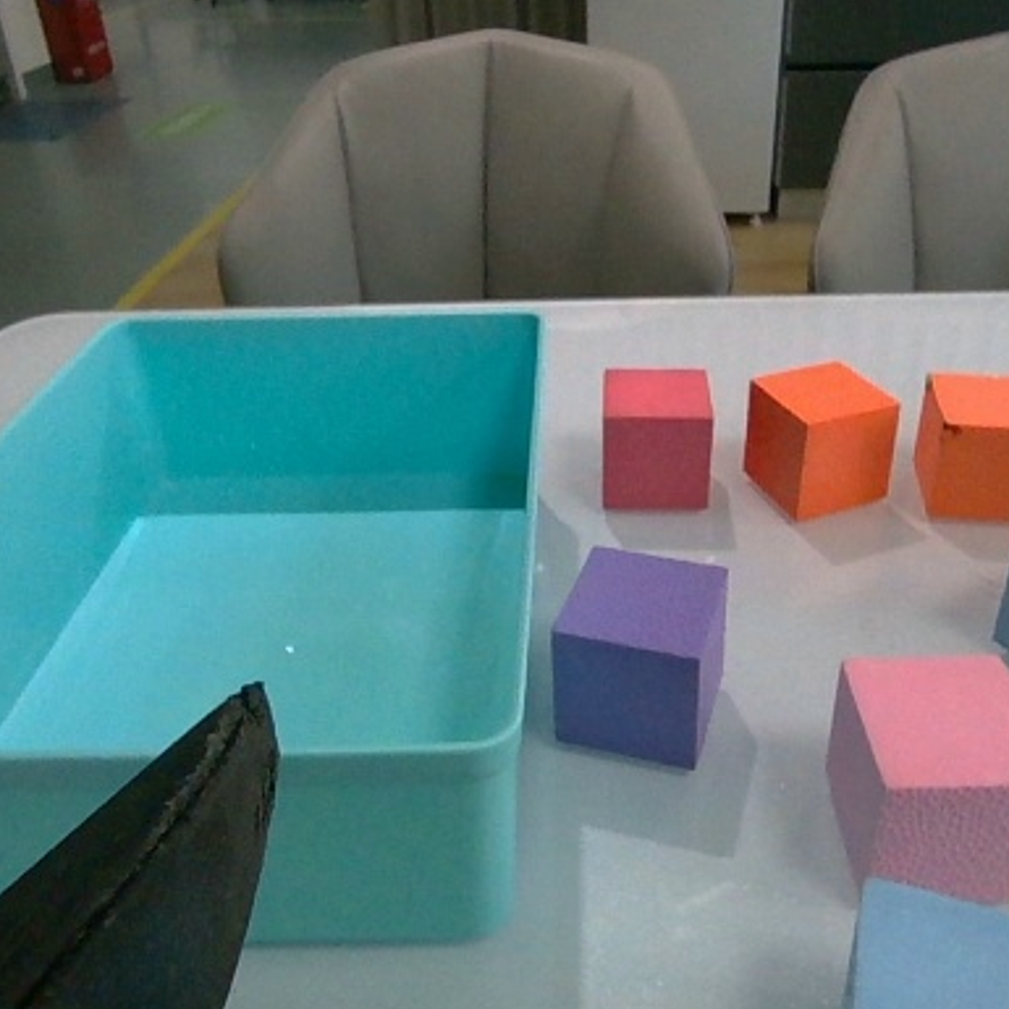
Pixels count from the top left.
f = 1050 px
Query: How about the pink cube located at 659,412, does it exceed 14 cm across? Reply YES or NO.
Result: NO
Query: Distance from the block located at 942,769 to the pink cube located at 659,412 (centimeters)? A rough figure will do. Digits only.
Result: 26
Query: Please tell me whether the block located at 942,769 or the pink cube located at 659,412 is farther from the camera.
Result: pink cube
